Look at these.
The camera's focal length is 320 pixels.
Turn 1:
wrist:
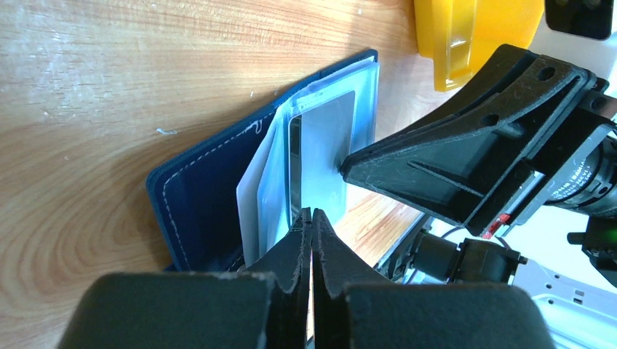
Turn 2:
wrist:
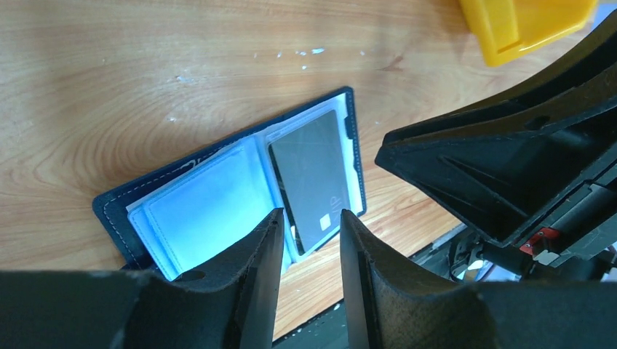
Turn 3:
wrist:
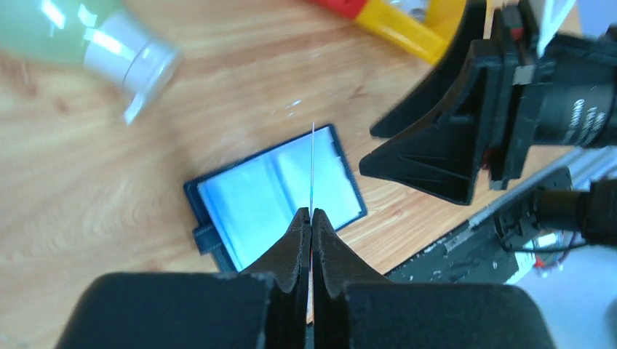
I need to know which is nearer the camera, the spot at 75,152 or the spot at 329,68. the spot at 75,152
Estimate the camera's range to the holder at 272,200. 28.6 centimeters
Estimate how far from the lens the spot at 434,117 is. 17.9 centimeters
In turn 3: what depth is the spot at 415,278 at 37.8 centimeters
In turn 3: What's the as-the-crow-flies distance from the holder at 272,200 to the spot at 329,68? 15.0 centimeters
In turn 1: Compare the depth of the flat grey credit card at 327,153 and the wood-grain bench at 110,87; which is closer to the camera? the wood-grain bench
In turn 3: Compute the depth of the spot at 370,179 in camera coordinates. 35.0 centimeters
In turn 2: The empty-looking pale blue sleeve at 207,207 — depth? 15.7 centimeters
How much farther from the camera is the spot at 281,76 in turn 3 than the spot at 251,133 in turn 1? 17.7 centimeters
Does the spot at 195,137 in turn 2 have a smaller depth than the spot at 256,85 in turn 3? yes
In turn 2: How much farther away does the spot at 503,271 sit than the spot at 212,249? 33.5 centimeters
